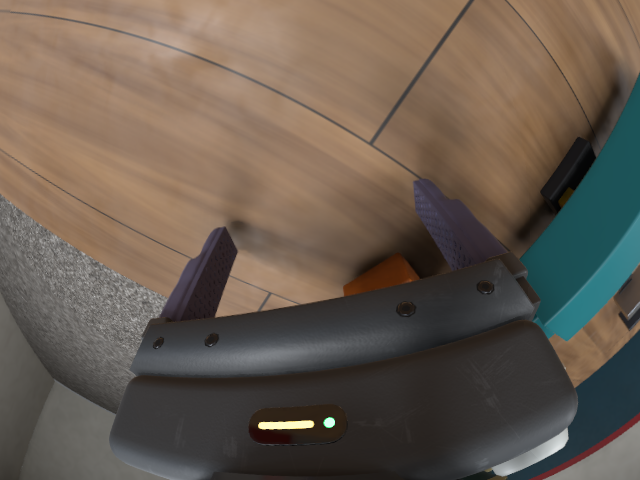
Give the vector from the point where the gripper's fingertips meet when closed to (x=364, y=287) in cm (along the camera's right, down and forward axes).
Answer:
(3.1, 4.5, 2.7)

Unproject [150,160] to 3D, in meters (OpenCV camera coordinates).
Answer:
(-0.106, -0.050, 0.139)

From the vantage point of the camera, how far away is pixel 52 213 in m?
0.154

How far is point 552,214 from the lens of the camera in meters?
0.164

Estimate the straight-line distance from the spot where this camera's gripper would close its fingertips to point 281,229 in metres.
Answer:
0.031

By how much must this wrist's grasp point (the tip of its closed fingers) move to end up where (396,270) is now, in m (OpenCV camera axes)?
(0.050, 0.033, 0.017)

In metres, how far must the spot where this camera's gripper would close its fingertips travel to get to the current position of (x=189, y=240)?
0.095

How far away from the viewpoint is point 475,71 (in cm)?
11.2

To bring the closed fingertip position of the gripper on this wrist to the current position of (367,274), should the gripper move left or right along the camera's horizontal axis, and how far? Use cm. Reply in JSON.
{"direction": "right", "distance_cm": 3.4}

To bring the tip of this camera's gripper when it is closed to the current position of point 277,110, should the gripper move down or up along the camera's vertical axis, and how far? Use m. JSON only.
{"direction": "up", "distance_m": 0.055}

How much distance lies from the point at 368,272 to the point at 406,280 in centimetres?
3.5

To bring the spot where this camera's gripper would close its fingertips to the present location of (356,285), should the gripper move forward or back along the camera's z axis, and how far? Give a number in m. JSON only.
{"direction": "forward", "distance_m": 0.034}

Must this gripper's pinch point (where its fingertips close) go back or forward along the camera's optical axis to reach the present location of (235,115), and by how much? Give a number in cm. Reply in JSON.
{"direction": "back", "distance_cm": 2.4}

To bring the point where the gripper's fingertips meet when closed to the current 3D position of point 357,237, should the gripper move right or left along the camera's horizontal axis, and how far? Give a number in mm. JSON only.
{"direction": "right", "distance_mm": 25}

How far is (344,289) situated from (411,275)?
51 mm

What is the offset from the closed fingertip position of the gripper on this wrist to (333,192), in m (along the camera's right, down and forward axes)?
(0.008, -0.015, 0.004)

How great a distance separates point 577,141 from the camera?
0.407 feet

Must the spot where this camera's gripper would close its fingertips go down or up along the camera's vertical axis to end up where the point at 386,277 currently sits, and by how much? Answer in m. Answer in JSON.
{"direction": "down", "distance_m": 0.037}

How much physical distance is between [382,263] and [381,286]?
0.79 inches

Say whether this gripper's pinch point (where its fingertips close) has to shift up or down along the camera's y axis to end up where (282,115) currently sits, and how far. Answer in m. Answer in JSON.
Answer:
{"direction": "up", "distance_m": 0.053}
